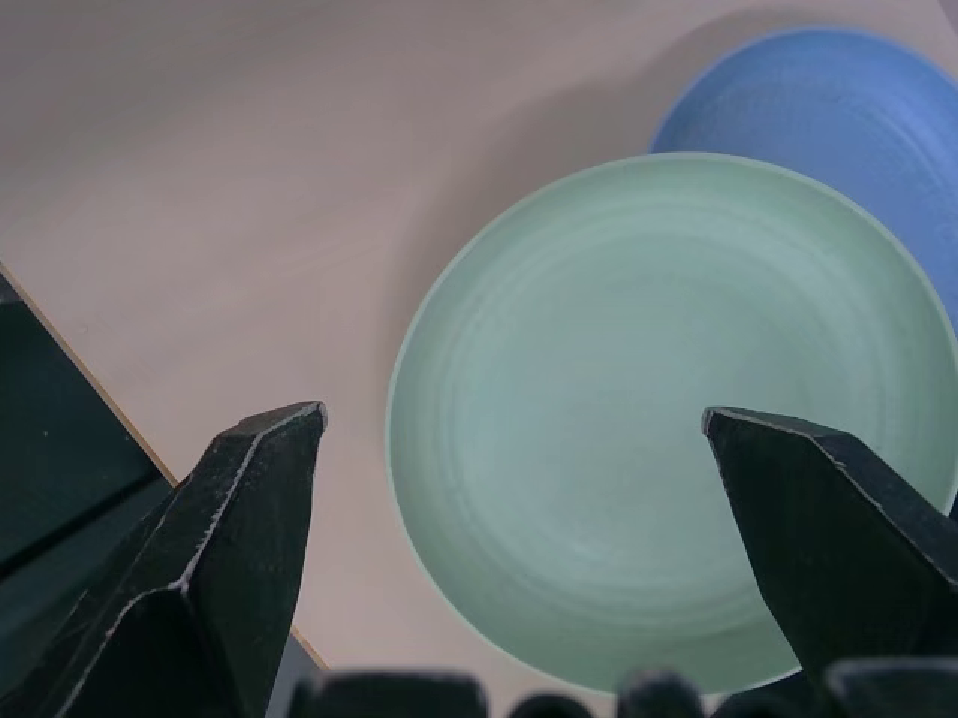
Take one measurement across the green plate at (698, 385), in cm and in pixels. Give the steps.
Real size ~ 19.3 cm
Endpoints: (471, 624), (865, 211)
Apparent size = sqrt((865 - 471)**2 + (624 - 211)**2) = 571 px
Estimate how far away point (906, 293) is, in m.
0.20
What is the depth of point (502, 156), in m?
0.24
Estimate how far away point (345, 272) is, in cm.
22.6
